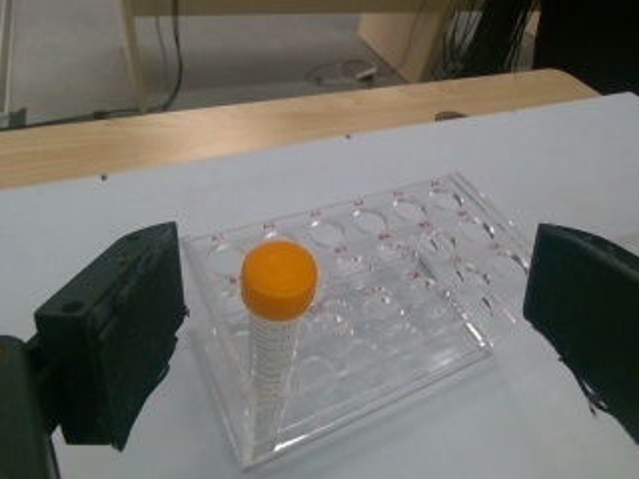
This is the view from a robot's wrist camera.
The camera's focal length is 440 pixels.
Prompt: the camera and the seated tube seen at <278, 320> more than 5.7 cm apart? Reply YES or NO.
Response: YES

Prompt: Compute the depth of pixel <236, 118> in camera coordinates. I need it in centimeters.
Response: 41.4 cm

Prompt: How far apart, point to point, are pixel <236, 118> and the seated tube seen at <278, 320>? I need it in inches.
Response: 13.1 in

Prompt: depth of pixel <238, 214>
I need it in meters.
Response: 0.300 m

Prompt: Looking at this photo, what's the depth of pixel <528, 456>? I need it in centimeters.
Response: 21.6 cm

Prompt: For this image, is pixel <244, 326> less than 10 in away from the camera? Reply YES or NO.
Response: YES

